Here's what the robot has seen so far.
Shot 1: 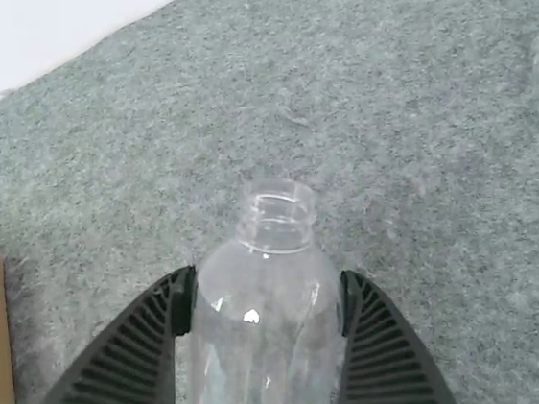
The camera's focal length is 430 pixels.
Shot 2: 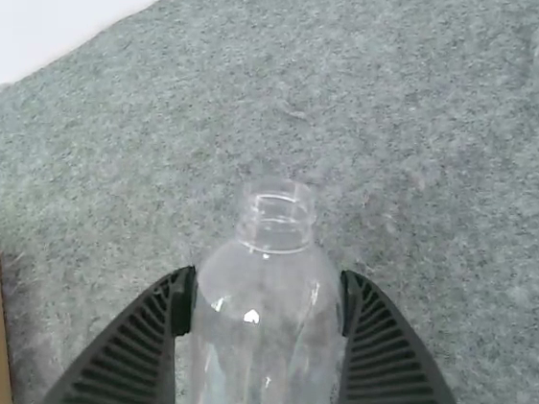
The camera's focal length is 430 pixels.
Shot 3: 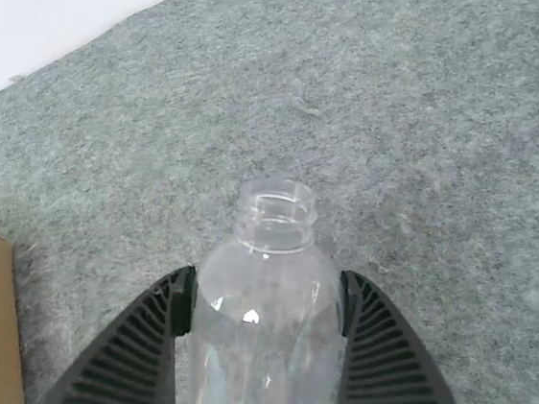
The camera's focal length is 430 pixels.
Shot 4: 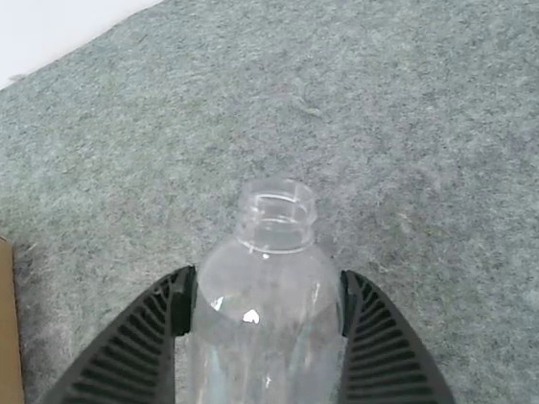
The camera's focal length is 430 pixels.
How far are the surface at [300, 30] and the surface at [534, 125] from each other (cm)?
17.9 cm.
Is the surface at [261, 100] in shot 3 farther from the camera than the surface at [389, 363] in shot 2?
Yes.
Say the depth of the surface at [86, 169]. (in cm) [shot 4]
32.3 cm.
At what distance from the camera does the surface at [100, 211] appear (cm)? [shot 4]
29.9 cm.
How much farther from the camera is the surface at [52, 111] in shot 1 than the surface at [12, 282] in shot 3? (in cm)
9.5 cm.
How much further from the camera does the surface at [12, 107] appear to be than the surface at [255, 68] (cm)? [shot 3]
6.0 cm.
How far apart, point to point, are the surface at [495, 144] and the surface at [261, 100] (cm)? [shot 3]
15.4 cm.
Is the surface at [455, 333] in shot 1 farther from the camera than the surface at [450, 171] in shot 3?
No.
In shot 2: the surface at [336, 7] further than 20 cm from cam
Yes.
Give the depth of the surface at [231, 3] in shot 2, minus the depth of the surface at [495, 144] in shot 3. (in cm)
13.3 cm.
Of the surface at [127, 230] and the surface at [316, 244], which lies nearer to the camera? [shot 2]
The surface at [316, 244].
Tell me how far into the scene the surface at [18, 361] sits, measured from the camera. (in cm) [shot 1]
25.9 cm.
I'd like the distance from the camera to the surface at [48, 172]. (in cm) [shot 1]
34.0 cm.
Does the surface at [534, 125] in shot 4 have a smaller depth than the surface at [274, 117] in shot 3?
Yes.
